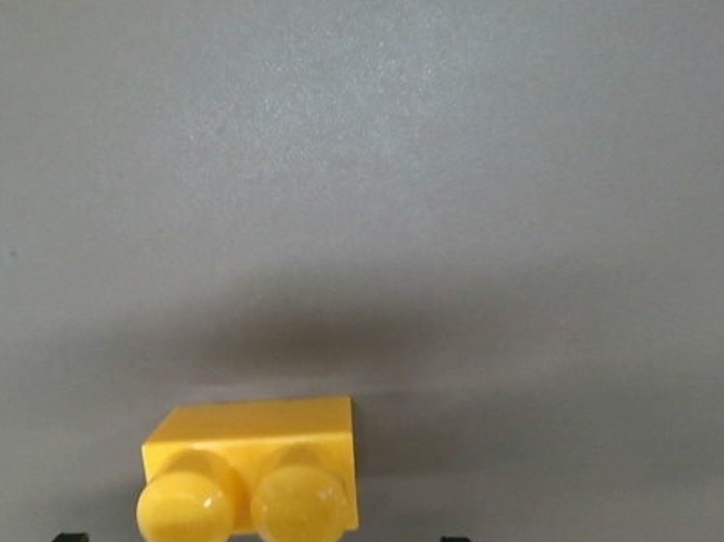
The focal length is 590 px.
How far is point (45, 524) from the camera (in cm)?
22.0
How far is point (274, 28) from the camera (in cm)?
18.6
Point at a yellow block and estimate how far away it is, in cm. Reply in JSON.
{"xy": [263, 467], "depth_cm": 17.0}
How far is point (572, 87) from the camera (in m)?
0.185
